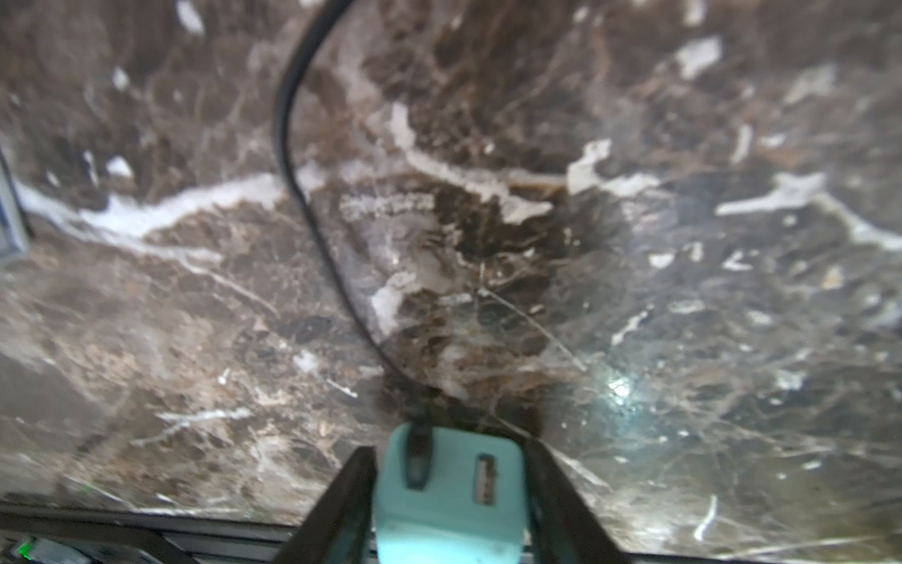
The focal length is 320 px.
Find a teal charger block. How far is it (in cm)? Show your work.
Position in the image: (462, 521)
Endpoints: (374, 493), (526, 493)
Size in the image = 526 - 374 = 152 px
Real size: about 4.0 cm
Depth = focal length * real size / size in the image = 320 * 4.0 / 152 = 8.4 cm
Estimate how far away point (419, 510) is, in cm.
7.9
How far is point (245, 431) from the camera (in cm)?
12.1
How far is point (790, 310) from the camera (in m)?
0.062
